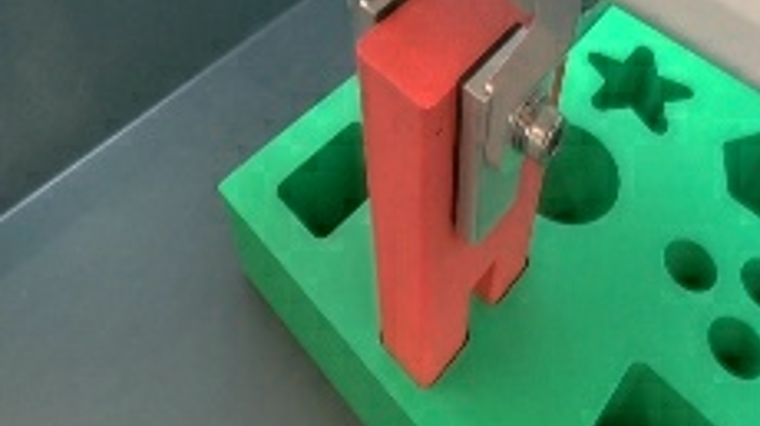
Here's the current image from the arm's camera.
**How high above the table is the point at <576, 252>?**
5.0 cm

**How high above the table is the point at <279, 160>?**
5.0 cm

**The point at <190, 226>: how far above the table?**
0.0 cm

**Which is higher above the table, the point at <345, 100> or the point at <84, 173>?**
the point at <345, 100>

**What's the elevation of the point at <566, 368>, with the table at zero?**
4.9 cm

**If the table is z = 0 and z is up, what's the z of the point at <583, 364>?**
4.9 cm

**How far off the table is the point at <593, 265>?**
4.9 cm

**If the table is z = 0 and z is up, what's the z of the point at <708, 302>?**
4.9 cm

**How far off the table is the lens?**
22.0 cm

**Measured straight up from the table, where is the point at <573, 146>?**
4.0 cm

